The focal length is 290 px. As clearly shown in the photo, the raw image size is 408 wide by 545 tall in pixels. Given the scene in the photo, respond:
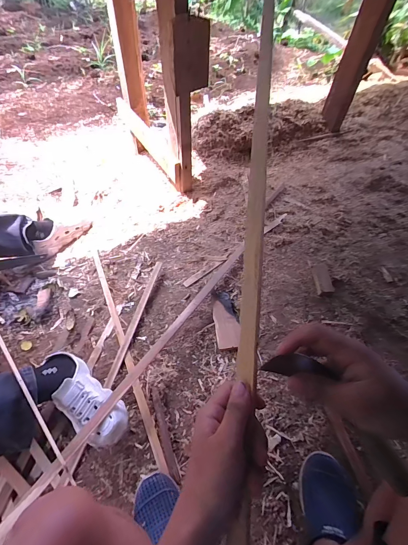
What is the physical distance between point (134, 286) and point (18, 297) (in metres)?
0.360

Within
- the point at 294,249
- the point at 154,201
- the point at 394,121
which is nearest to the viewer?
the point at 294,249

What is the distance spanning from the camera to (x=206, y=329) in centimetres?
87.4

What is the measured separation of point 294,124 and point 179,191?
0.692m

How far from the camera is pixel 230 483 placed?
0.802 feet

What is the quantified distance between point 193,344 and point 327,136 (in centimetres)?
124.1

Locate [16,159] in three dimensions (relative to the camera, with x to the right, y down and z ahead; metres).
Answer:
(-1.319, -0.793, 2.048)

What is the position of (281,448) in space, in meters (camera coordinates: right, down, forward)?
(0.184, 0.415, 0.690)

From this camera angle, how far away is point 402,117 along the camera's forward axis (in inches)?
57.21

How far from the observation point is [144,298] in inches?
36.34

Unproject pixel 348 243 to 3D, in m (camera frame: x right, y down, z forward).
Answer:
(0.534, -0.108, 1.077)

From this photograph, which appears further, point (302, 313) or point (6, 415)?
point (302, 313)

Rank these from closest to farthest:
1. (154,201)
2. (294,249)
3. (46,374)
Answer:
1. (46,374)
2. (294,249)
3. (154,201)

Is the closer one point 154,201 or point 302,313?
point 302,313

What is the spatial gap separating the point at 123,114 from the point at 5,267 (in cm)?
94.2

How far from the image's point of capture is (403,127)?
4.697ft

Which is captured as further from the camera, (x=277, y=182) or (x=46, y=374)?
(x=277, y=182)

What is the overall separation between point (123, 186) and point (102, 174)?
274 millimetres

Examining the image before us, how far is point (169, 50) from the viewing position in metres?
0.822

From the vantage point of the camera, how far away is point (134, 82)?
4.241 feet

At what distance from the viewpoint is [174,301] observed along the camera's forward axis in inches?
36.94

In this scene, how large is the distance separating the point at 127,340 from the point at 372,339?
742 millimetres

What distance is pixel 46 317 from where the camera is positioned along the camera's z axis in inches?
35.18
